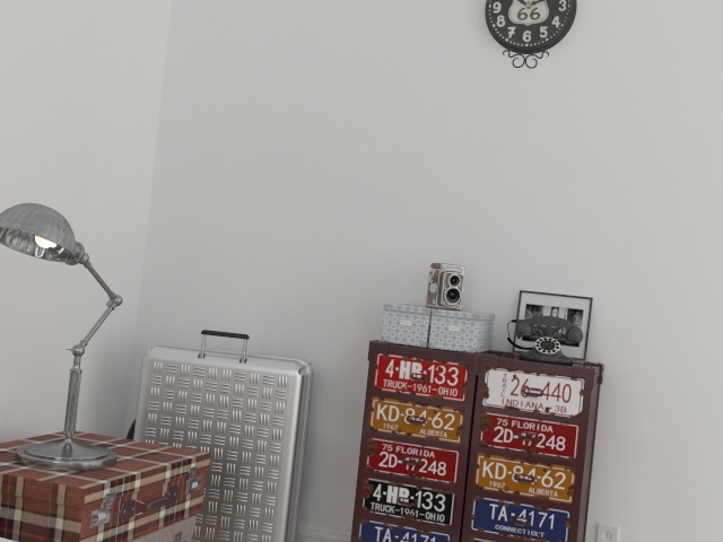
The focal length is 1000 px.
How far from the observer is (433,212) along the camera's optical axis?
3.61 m

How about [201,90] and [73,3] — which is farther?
[201,90]

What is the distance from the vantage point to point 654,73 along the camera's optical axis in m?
3.36

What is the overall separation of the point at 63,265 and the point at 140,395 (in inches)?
20.8

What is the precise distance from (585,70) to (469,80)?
42cm

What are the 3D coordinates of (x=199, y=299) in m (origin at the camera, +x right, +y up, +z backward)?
(-0.62, -0.11, -3.92)

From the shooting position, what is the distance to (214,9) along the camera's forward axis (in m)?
3.94

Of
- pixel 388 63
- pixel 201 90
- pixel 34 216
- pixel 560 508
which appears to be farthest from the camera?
pixel 201 90

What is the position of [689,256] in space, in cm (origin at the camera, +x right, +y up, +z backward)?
(110, 5, -330)

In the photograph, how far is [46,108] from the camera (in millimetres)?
3367

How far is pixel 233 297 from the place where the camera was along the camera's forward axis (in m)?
3.87

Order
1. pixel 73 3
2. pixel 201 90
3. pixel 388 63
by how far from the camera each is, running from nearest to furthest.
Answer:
pixel 73 3 < pixel 388 63 < pixel 201 90

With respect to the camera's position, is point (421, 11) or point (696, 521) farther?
point (421, 11)

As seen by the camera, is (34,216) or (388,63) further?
(388,63)

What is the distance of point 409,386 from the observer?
332 cm

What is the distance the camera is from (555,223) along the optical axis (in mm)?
3460

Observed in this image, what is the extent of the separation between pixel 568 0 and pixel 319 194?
1144mm

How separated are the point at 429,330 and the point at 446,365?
14cm

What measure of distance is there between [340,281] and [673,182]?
124 centimetres

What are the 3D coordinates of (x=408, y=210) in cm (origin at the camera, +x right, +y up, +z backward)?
(17, 22, -364)

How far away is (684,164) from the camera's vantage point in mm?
3320

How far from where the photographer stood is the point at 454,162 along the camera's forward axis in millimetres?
3590

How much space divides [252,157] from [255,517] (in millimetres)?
1338
